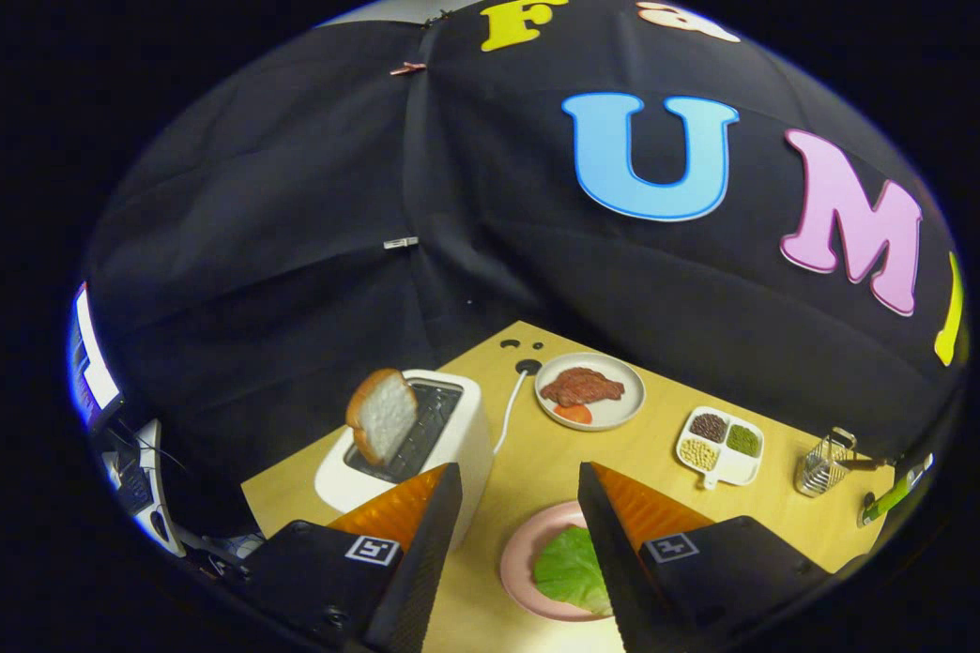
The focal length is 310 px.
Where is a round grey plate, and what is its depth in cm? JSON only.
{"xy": [621, 408], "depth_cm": 51.1}
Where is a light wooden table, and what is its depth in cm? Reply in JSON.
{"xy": [563, 460], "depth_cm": 42.9}
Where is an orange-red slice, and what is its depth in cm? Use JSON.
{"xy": [572, 412], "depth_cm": 50.4}
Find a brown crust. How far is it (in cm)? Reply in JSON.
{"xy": [359, 403], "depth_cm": 23.6}
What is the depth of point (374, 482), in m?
0.22
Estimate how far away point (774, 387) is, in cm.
46.4
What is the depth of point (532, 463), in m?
0.42
